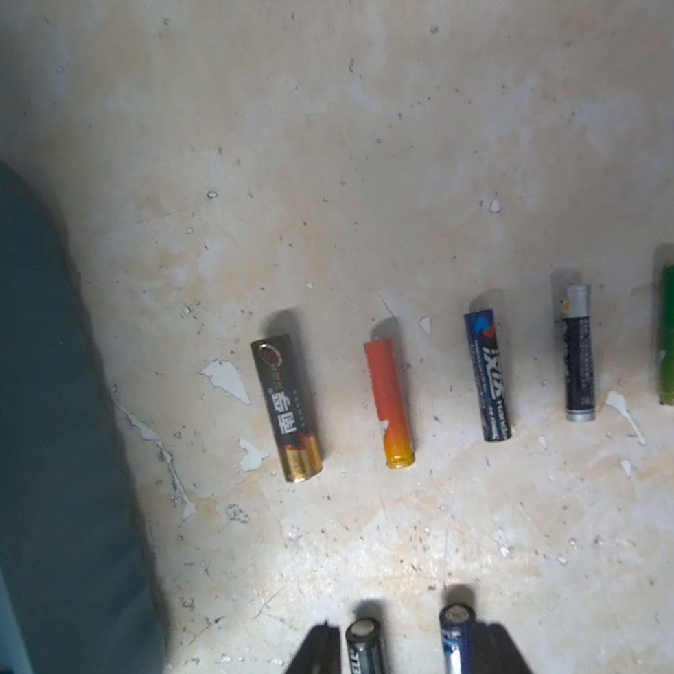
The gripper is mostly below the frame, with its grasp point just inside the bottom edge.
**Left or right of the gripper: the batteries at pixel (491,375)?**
Right, as far as I can tell.

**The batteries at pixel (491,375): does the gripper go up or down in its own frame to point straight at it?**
It's up.

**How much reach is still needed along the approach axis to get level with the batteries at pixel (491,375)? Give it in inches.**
Something like 3.1 in.

